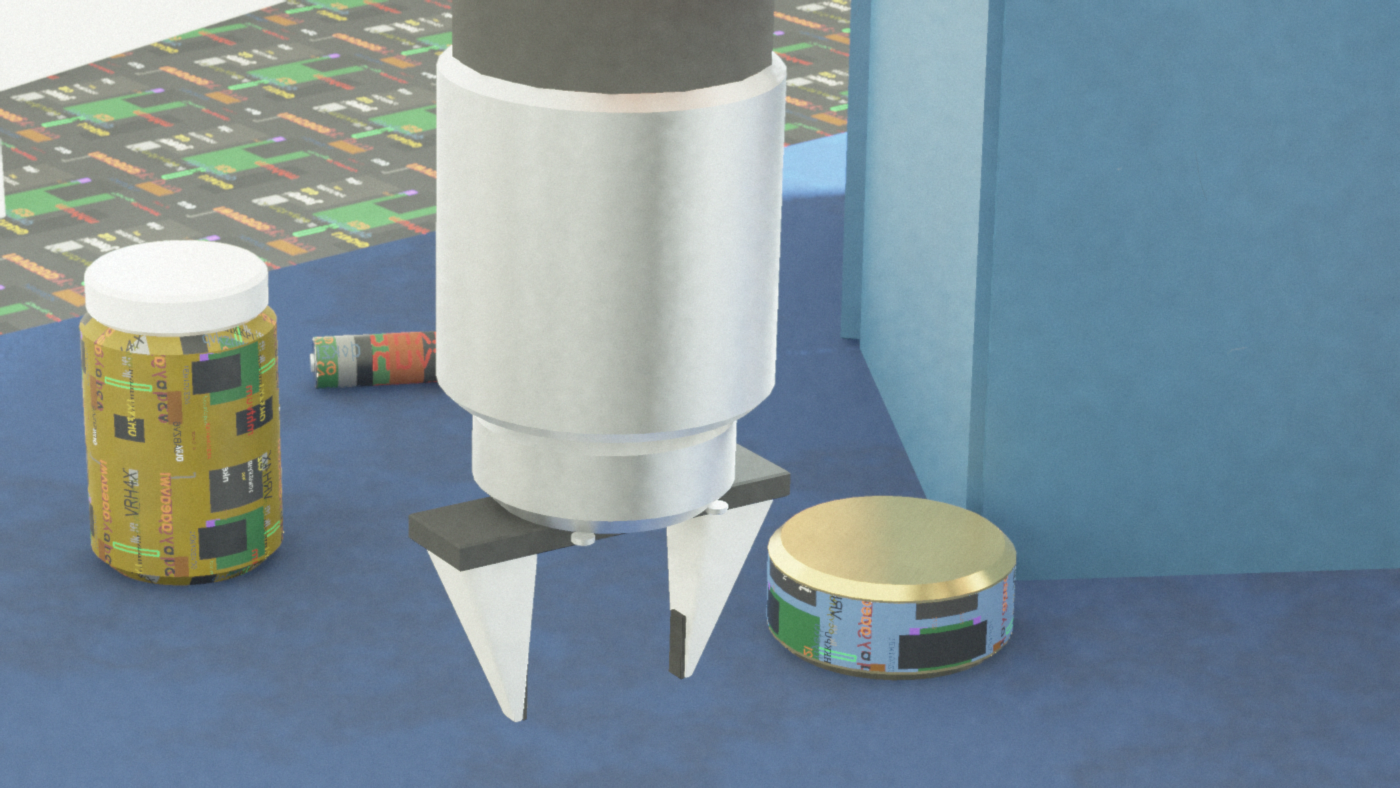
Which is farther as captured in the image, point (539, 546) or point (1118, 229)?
point (1118, 229)

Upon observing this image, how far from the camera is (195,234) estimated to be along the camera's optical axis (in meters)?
4.183

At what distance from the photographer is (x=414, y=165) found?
445.8cm

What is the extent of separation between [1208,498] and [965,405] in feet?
0.309

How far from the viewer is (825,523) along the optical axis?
119.9 centimetres

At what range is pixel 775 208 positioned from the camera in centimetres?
72.0

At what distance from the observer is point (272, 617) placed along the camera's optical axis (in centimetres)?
120.4

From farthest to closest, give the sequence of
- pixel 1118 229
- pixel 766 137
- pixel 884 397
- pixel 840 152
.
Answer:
pixel 840 152 > pixel 884 397 > pixel 1118 229 > pixel 766 137

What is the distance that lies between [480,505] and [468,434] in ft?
2.051

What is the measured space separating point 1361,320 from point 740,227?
56.0 centimetres

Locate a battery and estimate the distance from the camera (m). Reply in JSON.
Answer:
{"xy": [374, 359], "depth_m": 1.404}

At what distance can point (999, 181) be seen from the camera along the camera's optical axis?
1187mm

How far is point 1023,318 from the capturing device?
3.958 ft

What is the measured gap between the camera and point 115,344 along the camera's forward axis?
119.6 centimetres

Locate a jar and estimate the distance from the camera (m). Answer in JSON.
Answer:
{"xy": [181, 412], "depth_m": 1.198}

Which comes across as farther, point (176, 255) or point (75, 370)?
point (75, 370)

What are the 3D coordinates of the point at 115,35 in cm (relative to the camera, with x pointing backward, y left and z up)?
(-492.9, 83.1, 51.0)

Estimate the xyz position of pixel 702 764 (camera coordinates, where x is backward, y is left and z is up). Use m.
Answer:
(-1.104, -0.001, -0.118)

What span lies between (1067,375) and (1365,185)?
0.122 meters
